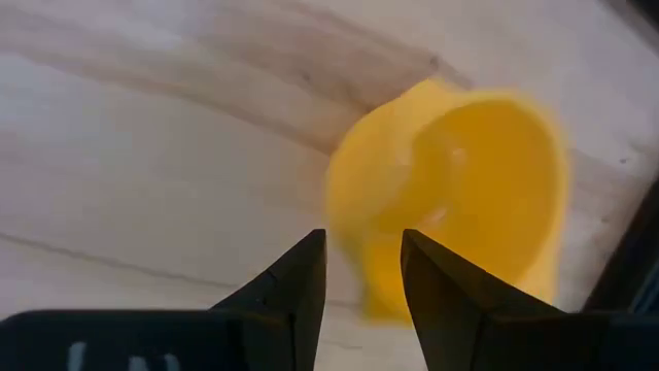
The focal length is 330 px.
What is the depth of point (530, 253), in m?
0.139
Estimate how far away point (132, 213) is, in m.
0.110
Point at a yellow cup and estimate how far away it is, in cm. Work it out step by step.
Pixel: (449, 164)
Endpoints: (325, 200), (565, 200)
Size in pixels = 565 - 325 = 240 px
Actual size ≈ 10.2 cm
Distance = focal length * actual size / size in pixels = 330 * 10.2 / 240 = 14.0 cm
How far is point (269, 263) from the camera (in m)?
0.133
